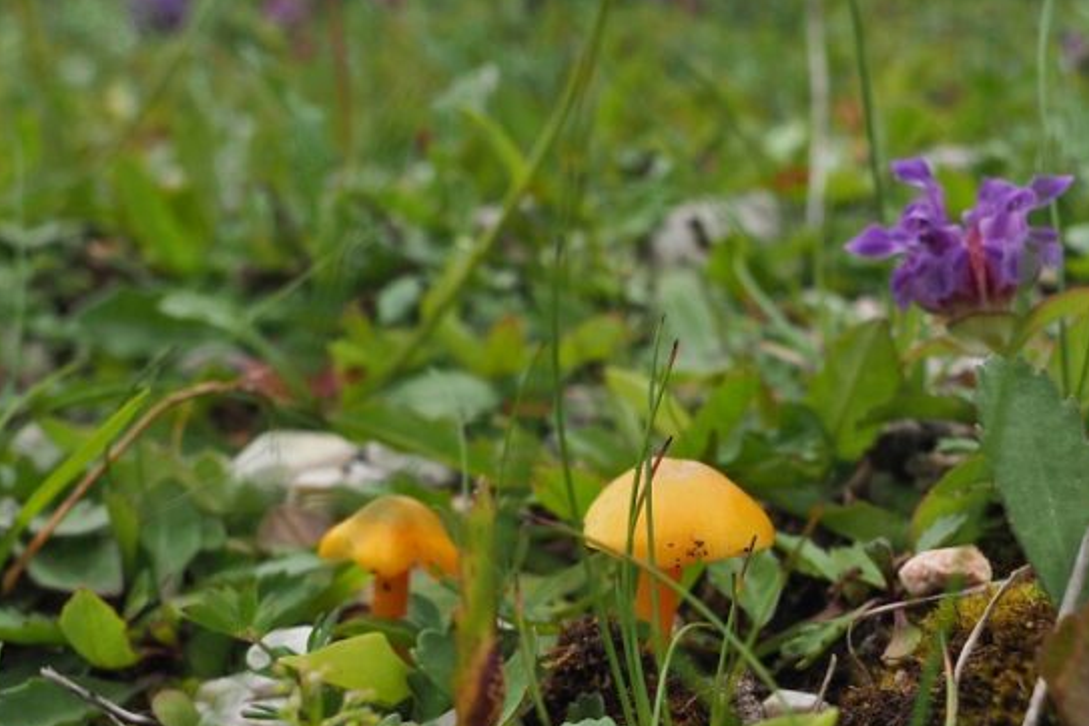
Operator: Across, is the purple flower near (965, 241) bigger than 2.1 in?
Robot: No
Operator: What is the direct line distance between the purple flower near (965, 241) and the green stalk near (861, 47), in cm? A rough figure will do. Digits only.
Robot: 3
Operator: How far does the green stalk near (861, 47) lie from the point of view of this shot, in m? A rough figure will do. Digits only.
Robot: 0.25
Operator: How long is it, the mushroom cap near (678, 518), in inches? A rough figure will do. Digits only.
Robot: 1
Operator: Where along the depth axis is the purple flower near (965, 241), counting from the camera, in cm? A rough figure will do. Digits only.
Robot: 25
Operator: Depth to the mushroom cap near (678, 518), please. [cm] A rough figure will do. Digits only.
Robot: 22
